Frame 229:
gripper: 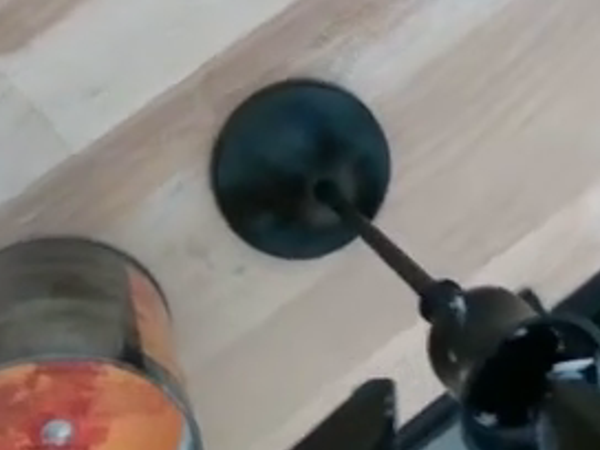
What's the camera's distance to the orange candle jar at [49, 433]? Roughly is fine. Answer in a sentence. The camera is separated from the orange candle jar at [49, 433] by 0.21 metres.
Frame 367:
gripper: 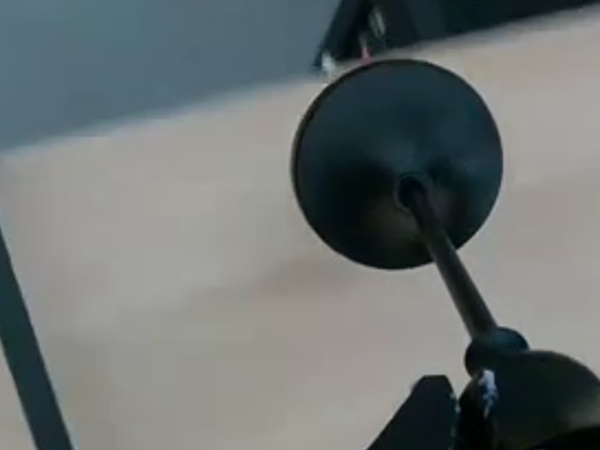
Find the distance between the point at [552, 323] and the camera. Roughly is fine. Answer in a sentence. The point at [552, 323] sits 0.33 metres from the camera.
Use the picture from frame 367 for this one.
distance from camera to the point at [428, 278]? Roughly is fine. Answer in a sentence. Relative to the camera, the point at [428, 278] sits at a depth of 0.32 metres.
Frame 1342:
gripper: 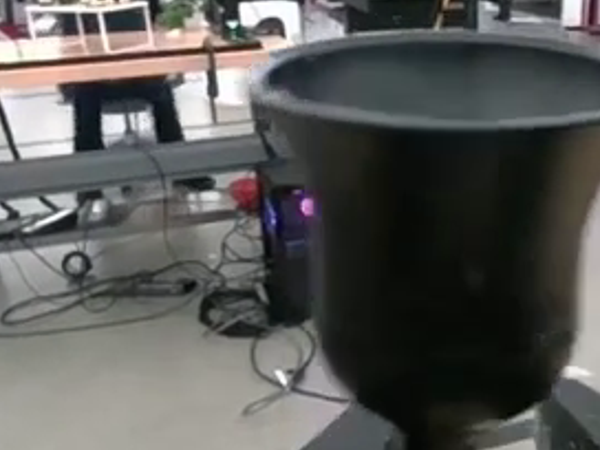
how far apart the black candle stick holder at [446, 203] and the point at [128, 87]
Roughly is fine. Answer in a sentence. A straight line from the black candle stick holder at [446, 203] to the point at [128, 87] would be 2.83 metres long.
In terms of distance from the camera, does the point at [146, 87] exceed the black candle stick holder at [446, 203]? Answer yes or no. yes
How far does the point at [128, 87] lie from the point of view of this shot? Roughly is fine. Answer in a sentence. The point at [128, 87] is at a depth of 2.78 metres.
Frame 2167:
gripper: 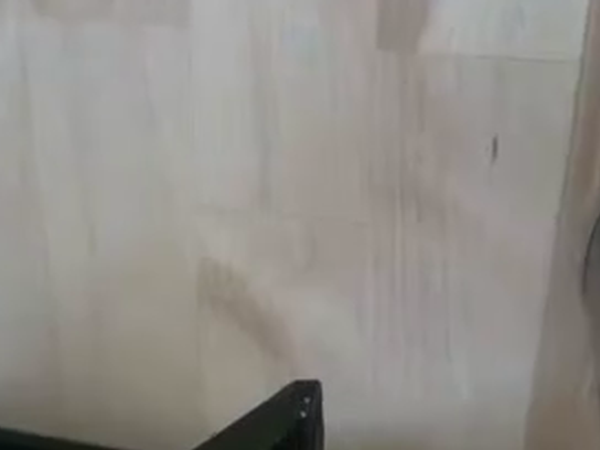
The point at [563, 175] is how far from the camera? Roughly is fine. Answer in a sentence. By my estimate, the point at [563, 175] is 0.17 metres from the camera.
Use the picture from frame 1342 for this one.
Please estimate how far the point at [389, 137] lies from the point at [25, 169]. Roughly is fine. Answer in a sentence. In the real scene, the point at [389, 137] and the point at [25, 169] are separated by 2.45 metres, point to point.
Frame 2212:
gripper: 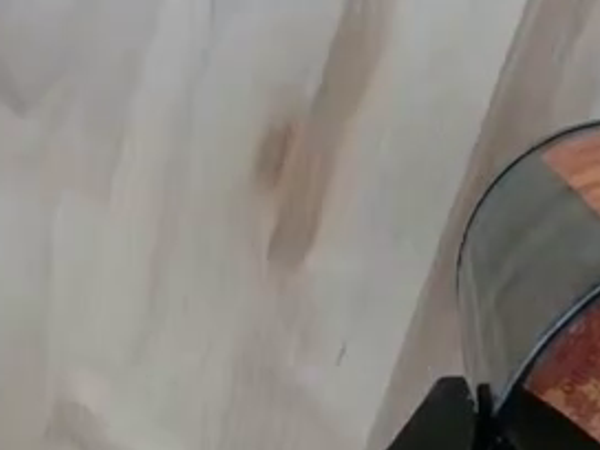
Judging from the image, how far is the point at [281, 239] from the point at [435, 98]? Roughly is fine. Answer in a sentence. The real-world distance between the point at [281, 239] and the point at [435, 98] is approximately 0.06 metres.
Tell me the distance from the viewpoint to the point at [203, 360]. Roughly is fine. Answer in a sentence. By my estimate, the point at [203, 360] is 0.22 metres from the camera.
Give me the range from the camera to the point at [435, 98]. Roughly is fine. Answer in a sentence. The depth of the point at [435, 98] is 0.20 metres.
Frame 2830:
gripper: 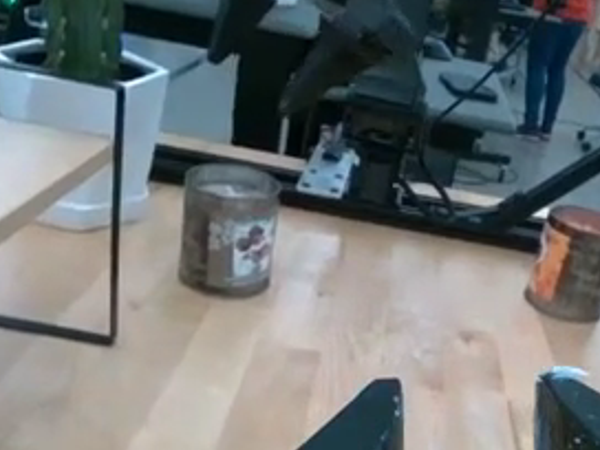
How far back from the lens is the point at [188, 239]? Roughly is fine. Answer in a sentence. The point at [188, 239] lies at roughly 0.59 metres from the camera.
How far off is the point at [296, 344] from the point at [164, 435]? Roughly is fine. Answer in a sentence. A string stretched from the point at [164, 435] to the point at [296, 344] would measure 0.14 metres.
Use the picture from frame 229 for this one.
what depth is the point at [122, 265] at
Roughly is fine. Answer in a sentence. Along the camera's viewing axis, the point at [122, 265] is 0.26 metres out.
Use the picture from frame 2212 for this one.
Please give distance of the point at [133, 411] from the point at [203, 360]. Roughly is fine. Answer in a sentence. A straight line from the point at [133, 411] to the point at [203, 360] would be 0.03 metres long.
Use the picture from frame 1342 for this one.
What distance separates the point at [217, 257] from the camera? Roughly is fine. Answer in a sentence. In camera coordinates, the point at [217, 257] has a depth of 2.86 metres.
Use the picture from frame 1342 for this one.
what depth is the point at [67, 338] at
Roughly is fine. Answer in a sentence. The camera sees the point at [67, 338] at a depth of 2.41 metres.
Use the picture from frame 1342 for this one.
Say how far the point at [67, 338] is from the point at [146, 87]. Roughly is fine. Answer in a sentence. The point at [67, 338] and the point at [146, 87] are 0.97 metres apart.
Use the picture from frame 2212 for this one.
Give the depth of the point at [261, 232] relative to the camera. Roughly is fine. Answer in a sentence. The point at [261, 232] sits 0.21 metres from the camera.
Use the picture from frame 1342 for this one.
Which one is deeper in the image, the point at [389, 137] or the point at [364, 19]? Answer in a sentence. From the camera's viewpoint, the farther of the point at [364, 19] and the point at [389, 137] is the point at [364, 19].
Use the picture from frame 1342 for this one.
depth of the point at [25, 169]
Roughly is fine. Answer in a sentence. The point at [25, 169] lies at roughly 2.36 metres from the camera.
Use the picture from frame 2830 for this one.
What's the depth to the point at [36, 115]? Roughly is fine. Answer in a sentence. The point at [36, 115] is at a depth of 0.63 metres.
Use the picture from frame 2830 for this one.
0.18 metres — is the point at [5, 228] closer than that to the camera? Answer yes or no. no
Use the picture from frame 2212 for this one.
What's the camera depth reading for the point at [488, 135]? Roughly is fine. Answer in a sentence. Relative to the camera, the point at [488, 135] sits at a depth of 0.20 metres.
